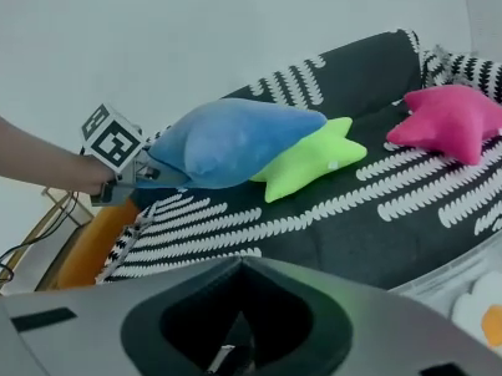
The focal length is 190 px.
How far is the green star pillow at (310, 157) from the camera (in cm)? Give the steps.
True span ≈ 24.0 cm
Edges: (263, 182), (346, 139)
Span in the image = √((346 - 263)² + (182 - 139)²) = 93 px
Depth = focal length · true span / span in the image = 190 · 24.0 / 93 = 49.0 cm
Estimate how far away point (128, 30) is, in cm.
62.6
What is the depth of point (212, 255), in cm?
47.7
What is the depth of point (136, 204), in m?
0.850
